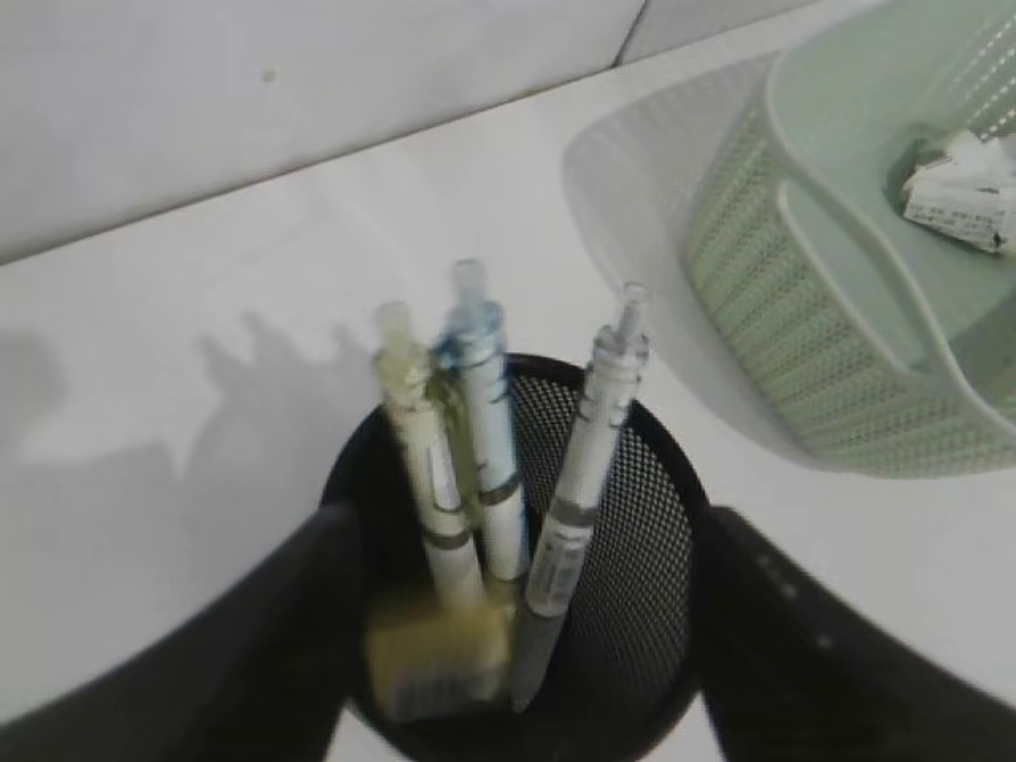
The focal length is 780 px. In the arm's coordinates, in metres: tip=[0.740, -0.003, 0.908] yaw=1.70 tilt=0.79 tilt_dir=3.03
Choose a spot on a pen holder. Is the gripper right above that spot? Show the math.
Pen holder: pixel (619, 686)
Spot straight below the gripper: (467, 608)
Error right in the picture ≈ 0.032 m
Error up in the picture ≈ -0.014 m
Picture right, in the arm's axes = (cos(yaw), sin(yaw)) = (cos(1.70), sin(1.70)) = (-0.129, 0.992)
Picture up, in the arm's axes = (-sin(yaw), cos(yaw)) = (-0.992, -0.129)
Move = error right × picture right + error up × picture up = 0.032 × (-0.129, 0.992) + (-0.014) × (-0.992, -0.129) = (0.010, 0.034) m
New position = tip + move = (0.740, -0.003) + (0.010, 0.034) = (0.750, 0.031) m
Distance to move = √(0.010² + 0.034²) = 0.035 m
Lined up (within 0.02 m)? 0.035 ≥ 0.02, so no
